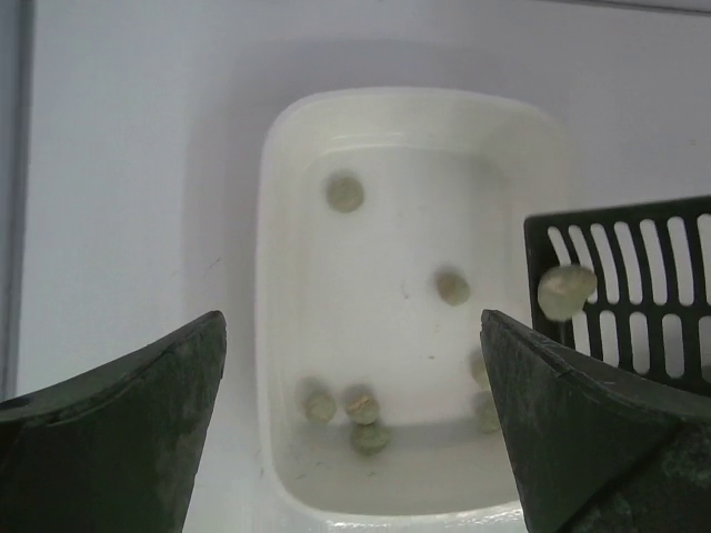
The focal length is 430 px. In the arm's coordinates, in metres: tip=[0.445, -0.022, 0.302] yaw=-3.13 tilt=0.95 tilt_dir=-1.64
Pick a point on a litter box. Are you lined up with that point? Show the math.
Litter box: pixel (452, 167)
Where the gripper would land, going straight down: (323, 306)
Gap right in the image ≈ 0.133 m
Gap up in the image ≈ 0.142 m
Image right, in the arm's axes = (cos(yaw), sin(yaw)) = (cos(-3.13), sin(-3.13)) = (-1.000, -0.012)
Image up, in the arm's axes = (-sin(yaw), cos(yaw)) = (0.012, -1.000)
Move = gap right * image right + gap up * image up = 0.133 * (-1.000, -0.012) + 0.142 * (0.012, -1.000) = (-0.131, -0.144) m
New position = tip + move = (0.445, -0.022) + (-0.131, -0.144) = (0.314, -0.166) m
Length of the move = sqrt((-0.131)^2 + (-0.144)^2) = 0.195 m
Lined up (within 0.02 m)? 0.195 >= 0.02, so no
